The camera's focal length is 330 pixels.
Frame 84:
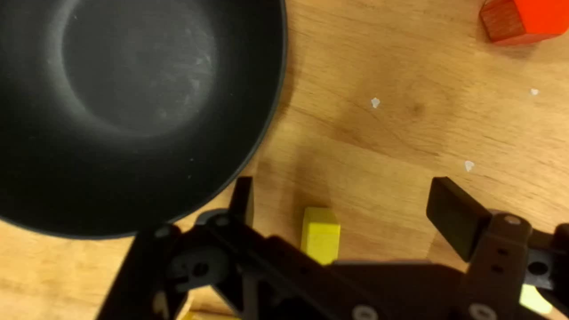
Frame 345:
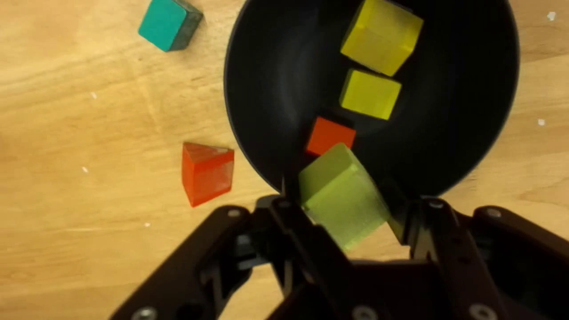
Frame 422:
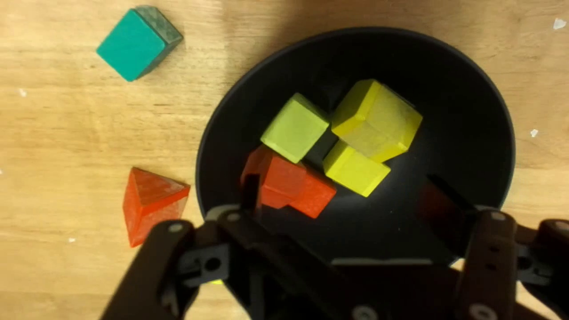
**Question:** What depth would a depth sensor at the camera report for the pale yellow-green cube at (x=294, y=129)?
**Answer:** 19.9 centimeters.

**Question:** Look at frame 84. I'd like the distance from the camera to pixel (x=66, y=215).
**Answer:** 15.1 centimeters.

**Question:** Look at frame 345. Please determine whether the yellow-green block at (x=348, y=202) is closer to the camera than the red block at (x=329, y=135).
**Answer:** Yes.

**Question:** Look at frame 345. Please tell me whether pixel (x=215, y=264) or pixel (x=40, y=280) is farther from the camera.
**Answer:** Pixel (x=40, y=280).

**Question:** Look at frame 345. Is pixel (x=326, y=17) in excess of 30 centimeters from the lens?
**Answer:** No.

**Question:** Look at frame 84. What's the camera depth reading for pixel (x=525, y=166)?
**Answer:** 20.7 centimeters.

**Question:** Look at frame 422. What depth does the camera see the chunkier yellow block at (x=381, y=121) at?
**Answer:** 18.6 centimeters.

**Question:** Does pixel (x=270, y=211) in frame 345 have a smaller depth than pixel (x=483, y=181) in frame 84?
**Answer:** Yes.

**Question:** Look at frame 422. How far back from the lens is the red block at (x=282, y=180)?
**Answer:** 20.8 centimeters.

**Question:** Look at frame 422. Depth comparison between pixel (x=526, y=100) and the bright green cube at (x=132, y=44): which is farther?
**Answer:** Pixel (x=526, y=100).

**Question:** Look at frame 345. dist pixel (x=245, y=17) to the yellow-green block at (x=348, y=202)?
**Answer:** 11.9 centimeters.

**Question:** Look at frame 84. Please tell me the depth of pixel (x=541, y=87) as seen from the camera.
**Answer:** 19.9 centimeters.

